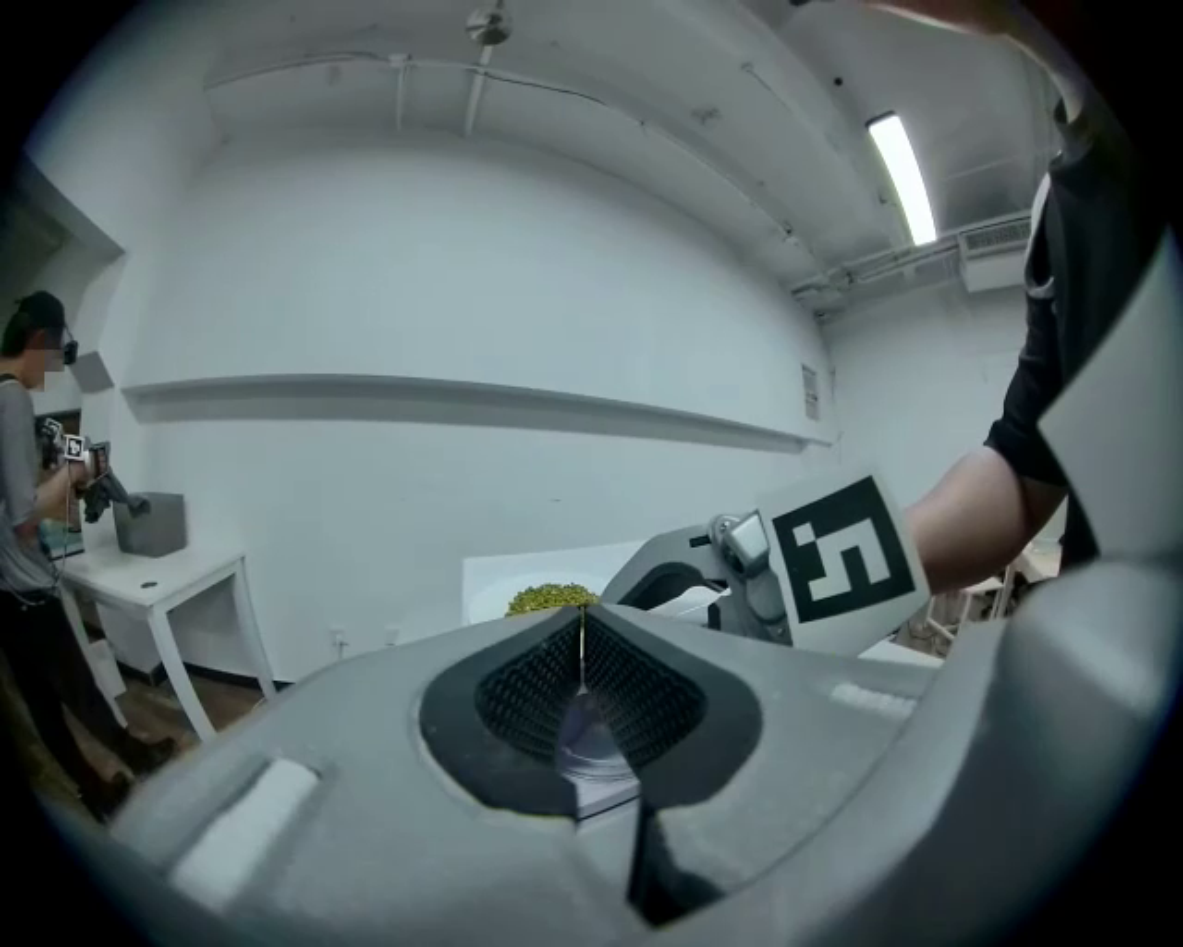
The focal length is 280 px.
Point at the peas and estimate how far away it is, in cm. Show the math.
Location: (549, 598)
Edge pixels: (509, 602), (588, 591)
Span in the image = √((588 - 509)² + (602 - 591)²) = 80 px
Physical span ≈ 7.8 cm
Distance = focal length · physical span / span in the image = 280 · 7.8 / 80 = 27.3 cm
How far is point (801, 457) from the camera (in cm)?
246.9
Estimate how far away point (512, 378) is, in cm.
112.5
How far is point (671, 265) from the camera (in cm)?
153.3
